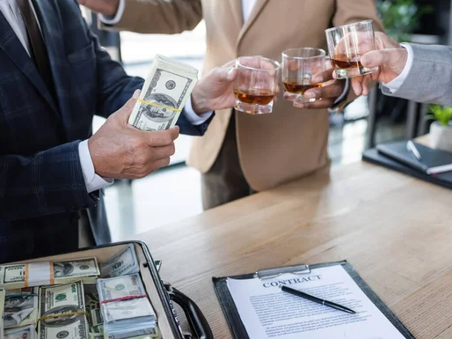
Along the camera's viewing axis, the surface at (210,158) is one thousand six hundred eighty millimetres out.
From where the picture was taken, the ballpoint pen at (317,299) is about one thousand one hundred fifteen millimetres away.
The glass of whiskey at (256,84) and the ballpoint pen at (317,299) sit about three hundred ninety-three millimetres from each other.
Straight-line distance, the surface at (232,121) to the banknote bundle at (43,273): six hundred eighty millimetres.
The camera is separated from the banknote bundle at (43,273) by one thousand fifty-six millimetres.
